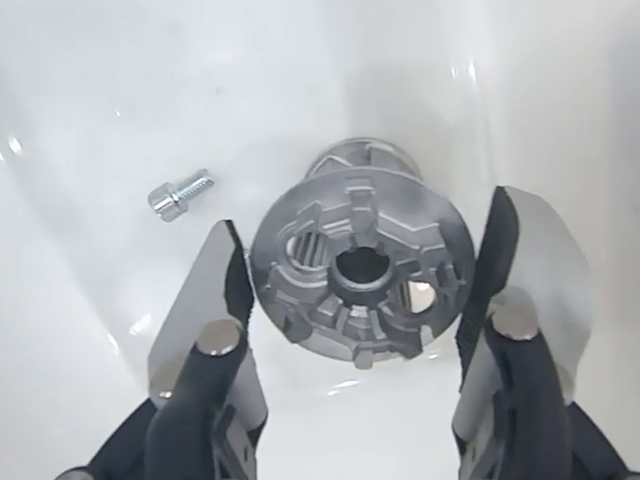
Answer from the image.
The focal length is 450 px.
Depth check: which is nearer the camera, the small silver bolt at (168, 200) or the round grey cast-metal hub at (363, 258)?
I'd say the round grey cast-metal hub.

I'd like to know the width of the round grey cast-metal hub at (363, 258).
I'd put it at 5.3 cm.

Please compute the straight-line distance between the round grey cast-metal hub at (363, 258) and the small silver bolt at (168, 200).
Just about 9.5 cm.

